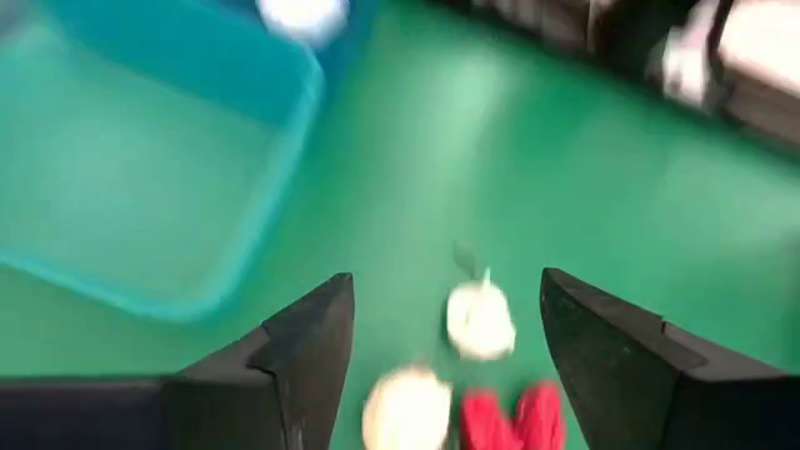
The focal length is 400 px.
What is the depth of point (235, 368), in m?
0.060
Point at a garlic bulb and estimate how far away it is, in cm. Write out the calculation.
Location: (406, 410)
Edge pixels: (365, 408), (449, 408)
Size in the image = 449 - 365 = 84 px
True size ≈ 3.7 cm
Depth = focal length × true size / size in the image = 400 × 3.7 / 84 = 17.6 cm
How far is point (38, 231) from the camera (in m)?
0.185
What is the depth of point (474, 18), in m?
0.295
